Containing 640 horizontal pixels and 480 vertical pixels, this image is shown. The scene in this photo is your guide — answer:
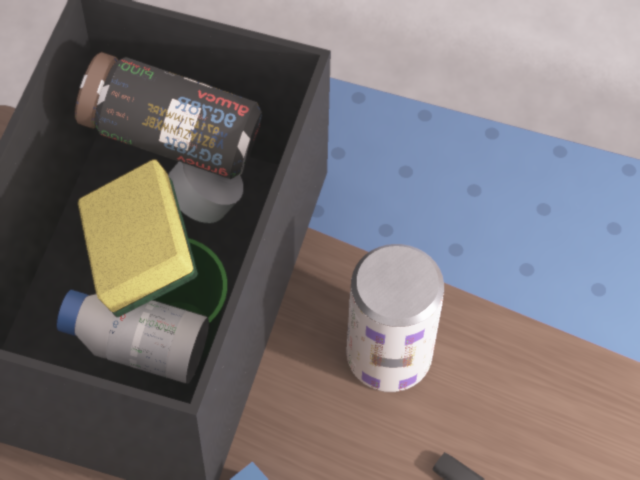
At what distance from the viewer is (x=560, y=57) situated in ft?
7.38

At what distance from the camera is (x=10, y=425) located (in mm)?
1095

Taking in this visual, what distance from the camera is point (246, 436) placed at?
114.2cm

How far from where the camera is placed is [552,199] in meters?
1.25

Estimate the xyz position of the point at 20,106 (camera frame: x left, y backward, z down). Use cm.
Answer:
(21.3, -108.1, -9.5)

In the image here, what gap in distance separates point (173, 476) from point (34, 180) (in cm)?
24.7

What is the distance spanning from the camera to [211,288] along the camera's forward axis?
1148mm

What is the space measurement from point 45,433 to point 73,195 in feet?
0.76

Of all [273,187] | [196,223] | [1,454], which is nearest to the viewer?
[273,187]

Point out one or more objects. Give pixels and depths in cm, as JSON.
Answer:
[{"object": "sponge", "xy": [136, 239], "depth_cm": 103.8}, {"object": "cylinder", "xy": [204, 192], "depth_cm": 112.6}]

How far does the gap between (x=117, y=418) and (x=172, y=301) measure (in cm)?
18.6

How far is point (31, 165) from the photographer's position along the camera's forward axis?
112.6cm

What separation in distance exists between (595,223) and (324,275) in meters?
0.23

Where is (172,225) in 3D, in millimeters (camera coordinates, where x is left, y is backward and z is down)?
(100, -1033, -10)

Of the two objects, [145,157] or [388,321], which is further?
[145,157]

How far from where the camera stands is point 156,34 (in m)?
1.15

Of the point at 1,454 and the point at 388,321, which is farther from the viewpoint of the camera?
the point at 1,454

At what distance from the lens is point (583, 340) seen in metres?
1.18
